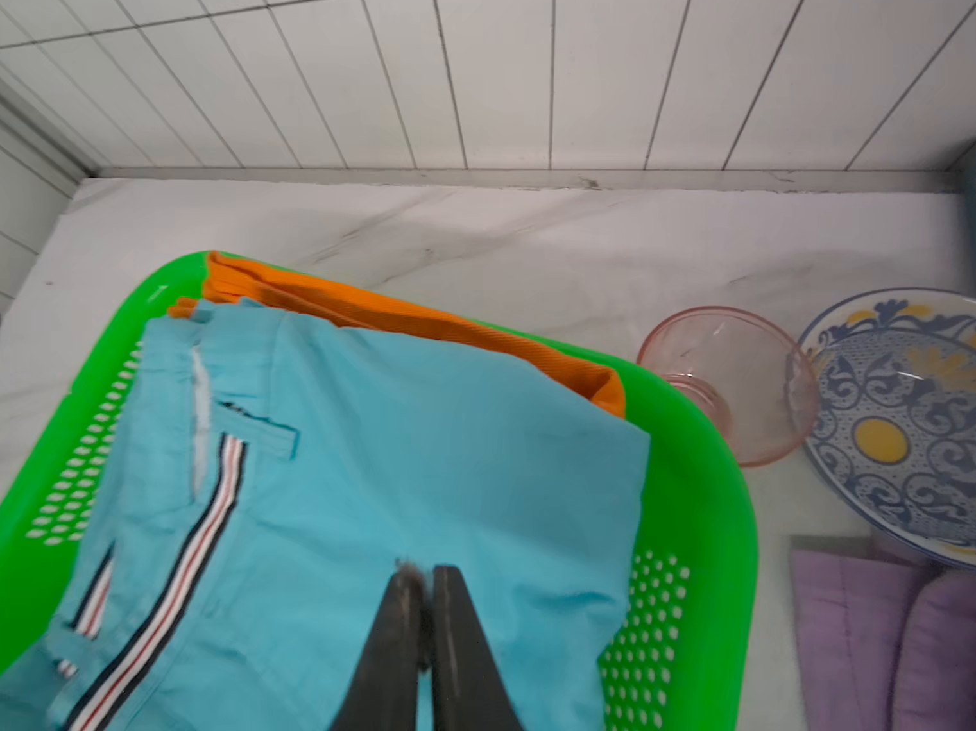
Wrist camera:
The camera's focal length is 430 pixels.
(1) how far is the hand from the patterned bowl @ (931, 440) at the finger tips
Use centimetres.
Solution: 29.4
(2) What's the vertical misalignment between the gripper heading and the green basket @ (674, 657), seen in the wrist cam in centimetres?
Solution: 8.3 down
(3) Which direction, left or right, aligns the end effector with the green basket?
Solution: right
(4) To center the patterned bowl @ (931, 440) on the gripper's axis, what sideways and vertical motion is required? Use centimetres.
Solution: 26.2 right; 5.4 down
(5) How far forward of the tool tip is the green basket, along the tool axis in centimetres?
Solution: 3.5
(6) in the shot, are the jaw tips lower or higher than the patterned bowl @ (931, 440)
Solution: lower
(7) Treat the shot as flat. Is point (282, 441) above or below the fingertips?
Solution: above
